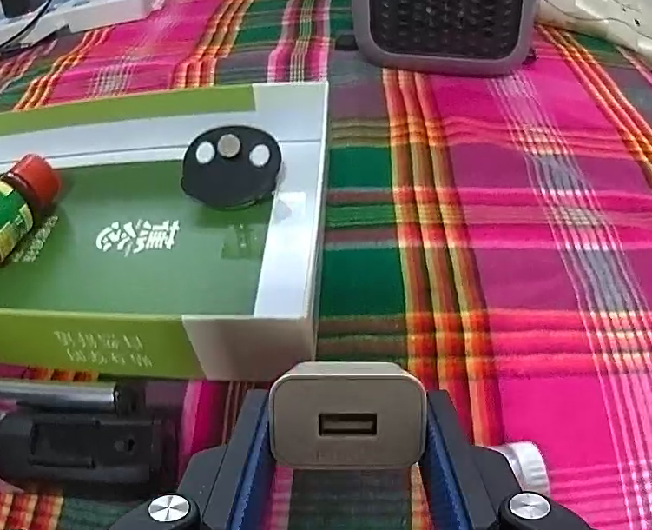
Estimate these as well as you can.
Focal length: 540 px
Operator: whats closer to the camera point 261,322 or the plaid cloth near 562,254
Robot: point 261,322
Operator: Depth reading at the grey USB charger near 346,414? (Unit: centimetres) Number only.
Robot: 10.8
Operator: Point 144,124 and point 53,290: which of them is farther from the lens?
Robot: point 144,124
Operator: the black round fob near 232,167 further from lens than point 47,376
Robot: Yes.
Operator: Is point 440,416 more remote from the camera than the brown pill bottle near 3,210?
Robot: No.
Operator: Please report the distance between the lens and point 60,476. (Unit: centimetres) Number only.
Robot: 13.8
